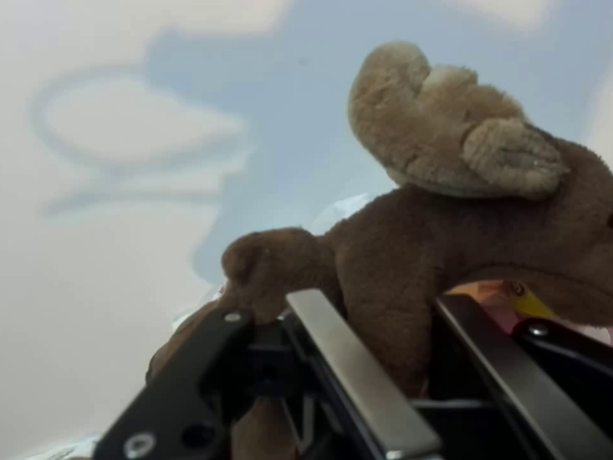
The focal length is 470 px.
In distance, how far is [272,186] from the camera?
38.4 cm

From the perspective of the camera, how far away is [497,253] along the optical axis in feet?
0.476

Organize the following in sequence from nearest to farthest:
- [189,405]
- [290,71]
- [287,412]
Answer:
[189,405] → [287,412] → [290,71]

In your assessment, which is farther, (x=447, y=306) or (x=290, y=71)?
(x=290, y=71)

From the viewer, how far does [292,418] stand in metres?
0.121

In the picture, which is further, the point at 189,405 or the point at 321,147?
the point at 321,147

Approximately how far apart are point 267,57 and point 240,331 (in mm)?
282

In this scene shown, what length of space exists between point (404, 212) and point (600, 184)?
0.056 m

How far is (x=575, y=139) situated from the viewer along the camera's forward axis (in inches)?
14.29

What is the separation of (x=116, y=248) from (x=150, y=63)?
0.523 feet

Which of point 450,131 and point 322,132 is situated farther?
point 322,132

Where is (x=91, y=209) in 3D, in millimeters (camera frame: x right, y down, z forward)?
(-183, -17, 395)

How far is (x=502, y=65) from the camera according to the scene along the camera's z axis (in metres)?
0.347

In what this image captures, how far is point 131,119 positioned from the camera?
1.204 ft

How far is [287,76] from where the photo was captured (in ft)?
1.159

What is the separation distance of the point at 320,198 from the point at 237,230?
0.076 meters

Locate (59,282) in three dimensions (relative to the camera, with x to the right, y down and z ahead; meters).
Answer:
(-0.224, 0.047, 0.420)

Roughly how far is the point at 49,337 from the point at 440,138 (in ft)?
1.430

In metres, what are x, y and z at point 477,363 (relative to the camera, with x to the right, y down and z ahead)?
(0.038, 0.030, 0.106)

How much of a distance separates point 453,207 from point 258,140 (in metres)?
0.247

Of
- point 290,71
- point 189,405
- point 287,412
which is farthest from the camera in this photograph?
point 290,71

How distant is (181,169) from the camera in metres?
0.381

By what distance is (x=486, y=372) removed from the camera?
0.334 feet
